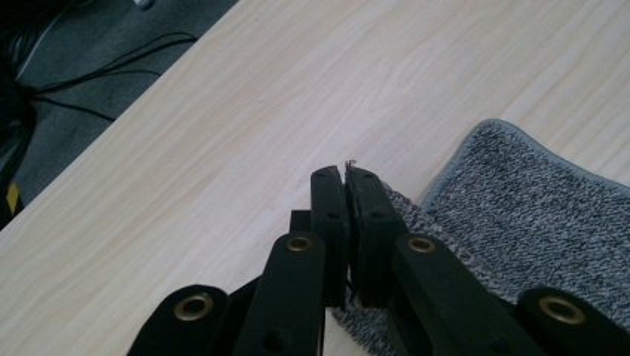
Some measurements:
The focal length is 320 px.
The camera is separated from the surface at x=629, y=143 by 17.7 cm.
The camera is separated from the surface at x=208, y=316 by 5.6 cm.
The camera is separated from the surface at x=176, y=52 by 119.9 cm.
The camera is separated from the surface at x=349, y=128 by 22.3 cm.
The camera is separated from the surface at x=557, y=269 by 16.7 cm.
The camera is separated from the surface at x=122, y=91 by 120.8 cm.
